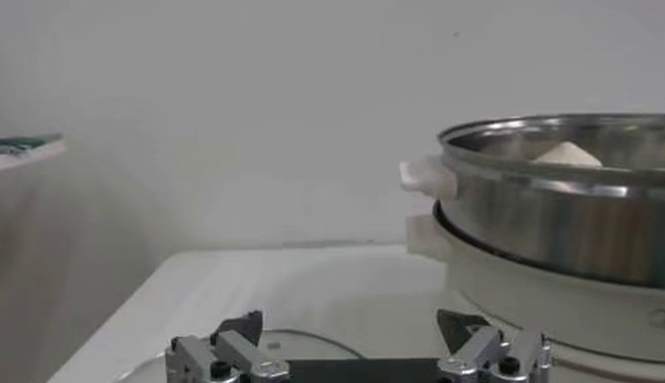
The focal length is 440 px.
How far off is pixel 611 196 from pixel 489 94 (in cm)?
43.4

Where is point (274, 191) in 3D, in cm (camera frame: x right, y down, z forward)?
(-9.6, 0.1, 72.5)

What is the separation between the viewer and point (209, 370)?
0.518ft

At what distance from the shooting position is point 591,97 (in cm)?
65.4

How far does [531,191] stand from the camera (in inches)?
11.36

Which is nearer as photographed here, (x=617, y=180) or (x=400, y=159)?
(x=617, y=180)

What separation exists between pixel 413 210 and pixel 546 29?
12.72 inches

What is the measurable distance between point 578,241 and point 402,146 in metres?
0.430

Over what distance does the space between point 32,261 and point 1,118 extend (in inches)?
10.20

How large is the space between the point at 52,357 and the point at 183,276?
43.4 cm

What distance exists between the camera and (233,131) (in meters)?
0.702

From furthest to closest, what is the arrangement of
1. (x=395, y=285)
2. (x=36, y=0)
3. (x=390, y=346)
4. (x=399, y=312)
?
(x=36, y=0)
(x=395, y=285)
(x=399, y=312)
(x=390, y=346)

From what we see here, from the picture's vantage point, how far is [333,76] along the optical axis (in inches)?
26.33

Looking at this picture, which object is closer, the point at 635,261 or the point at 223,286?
the point at 635,261

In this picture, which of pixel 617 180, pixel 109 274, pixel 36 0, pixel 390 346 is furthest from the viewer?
pixel 109 274

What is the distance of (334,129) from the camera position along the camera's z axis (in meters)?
0.690

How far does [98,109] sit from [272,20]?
0.317m

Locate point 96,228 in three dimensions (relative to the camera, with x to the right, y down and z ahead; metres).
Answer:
(-0.419, 0.066, 0.761)

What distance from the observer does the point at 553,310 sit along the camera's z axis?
300mm

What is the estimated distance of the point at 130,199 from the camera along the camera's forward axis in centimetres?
74.3

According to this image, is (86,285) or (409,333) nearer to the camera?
(409,333)

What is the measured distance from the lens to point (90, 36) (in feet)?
2.213

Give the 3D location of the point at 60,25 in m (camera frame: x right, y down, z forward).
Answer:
(-0.418, -0.253, 0.673)
